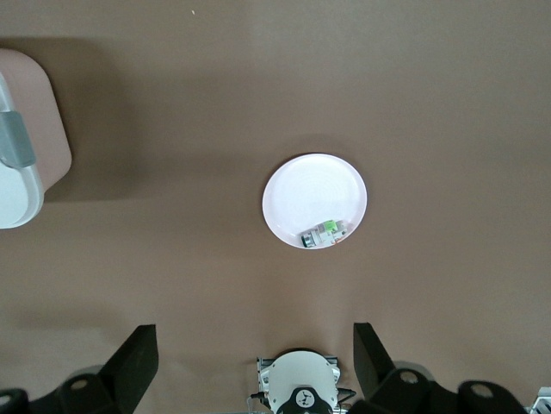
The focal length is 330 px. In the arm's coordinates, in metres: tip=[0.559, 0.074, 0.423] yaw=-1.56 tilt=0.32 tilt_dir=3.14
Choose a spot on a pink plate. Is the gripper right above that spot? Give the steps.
Pink plate: pixel (310, 194)
Going straight down, the gripper lands at: (268, 135)
Gap right in the picture ≈ 0.073 m
Gap up in the picture ≈ -0.105 m
Picture right, in the arm's axes = (cos(yaw), sin(yaw)) = (cos(-1.56), sin(-1.56)) = (0.011, -1.000)
Picture up, in the arm's axes = (-sin(yaw), cos(yaw)) = (1.000, 0.011)
Move = gap right × picture right + gap up × picture up = 0.073 × (0.011, -1.000) + (-0.105) × (1.000, 0.011) = (-0.104, -0.074) m
Goal = tip + move = (0.559, 0.074) + (-0.104, -0.074) = (0.455, 0.000) m
Length of the move = √((-0.104)² + (-0.074)²) = 0.128 m
Lined up (within 0.02 m)? 0.128 ≥ 0.02, so no
